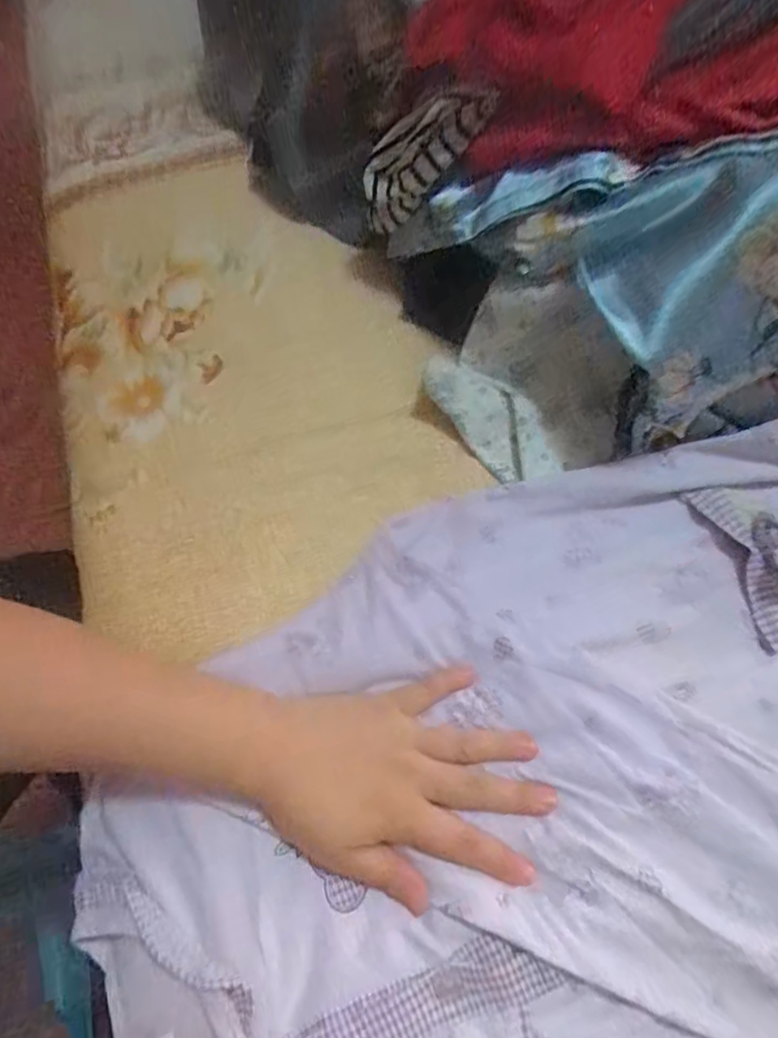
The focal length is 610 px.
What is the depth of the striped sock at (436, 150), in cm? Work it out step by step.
Edge pixels: (491, 88), (374, 232)
Real size ≈ 12.6 cm
Size in pixels = sqrt((491 - 374)^2 + (232 - 88)^2) = 186 px
Depth = focal length * real size / size in pixels = 610 * 12.6 / 186 = 41.3 cm
